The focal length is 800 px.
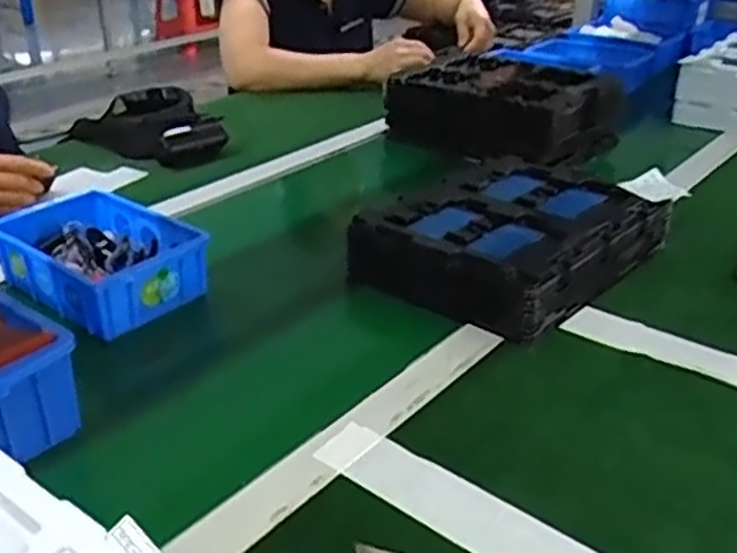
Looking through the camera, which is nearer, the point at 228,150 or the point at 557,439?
the point at 557,439

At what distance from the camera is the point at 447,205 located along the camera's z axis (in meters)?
0.856

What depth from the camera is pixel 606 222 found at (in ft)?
2.607

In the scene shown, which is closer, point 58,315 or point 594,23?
point 58,315

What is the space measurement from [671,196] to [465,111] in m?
0.362

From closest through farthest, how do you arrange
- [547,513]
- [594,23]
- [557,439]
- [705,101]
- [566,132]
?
[547,513] → [557,439] → [566,132] → [705,101] → [594,23]

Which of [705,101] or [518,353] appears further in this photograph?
[705,101]

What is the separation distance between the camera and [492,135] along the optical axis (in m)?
1.124

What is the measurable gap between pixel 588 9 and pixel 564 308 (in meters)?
1.114

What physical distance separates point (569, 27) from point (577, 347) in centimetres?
111.6

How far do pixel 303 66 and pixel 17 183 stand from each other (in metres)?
0.626

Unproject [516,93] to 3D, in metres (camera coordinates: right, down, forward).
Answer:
(0.205, -0.254, 1.122)

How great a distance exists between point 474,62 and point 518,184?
16.57 inches

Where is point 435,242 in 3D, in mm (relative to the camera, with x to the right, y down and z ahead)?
(64, -32, 766)

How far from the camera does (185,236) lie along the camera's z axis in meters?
0.791

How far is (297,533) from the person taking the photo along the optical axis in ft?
1.662

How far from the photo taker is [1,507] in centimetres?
40.6

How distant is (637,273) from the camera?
825 millimetres

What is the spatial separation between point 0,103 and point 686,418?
102.5 cm

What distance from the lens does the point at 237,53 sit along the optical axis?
1.448 metres

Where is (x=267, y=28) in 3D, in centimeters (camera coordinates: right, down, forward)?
(-18.8, -46.4, 149.7)

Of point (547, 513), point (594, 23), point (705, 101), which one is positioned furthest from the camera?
point (594, 23)

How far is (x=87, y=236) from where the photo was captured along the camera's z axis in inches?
32.02
